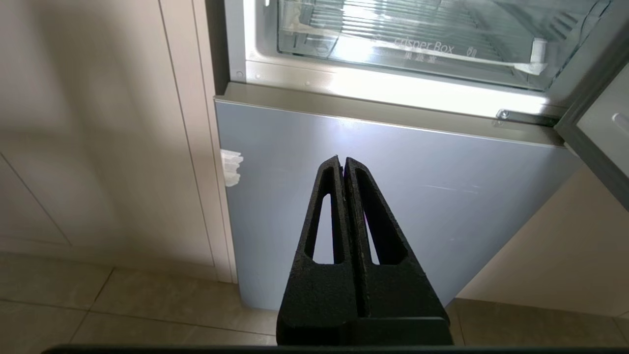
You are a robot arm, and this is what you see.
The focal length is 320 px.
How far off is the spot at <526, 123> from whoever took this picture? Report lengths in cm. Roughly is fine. I'd say 55 cm.
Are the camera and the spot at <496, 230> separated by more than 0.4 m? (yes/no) Yes
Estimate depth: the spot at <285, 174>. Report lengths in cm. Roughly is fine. Somewhere near 59 cm.
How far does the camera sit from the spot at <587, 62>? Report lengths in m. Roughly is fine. About 0.48 m.
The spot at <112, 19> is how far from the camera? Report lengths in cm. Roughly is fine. Approximately 50 cm.
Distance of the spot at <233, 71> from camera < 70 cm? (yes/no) Yes
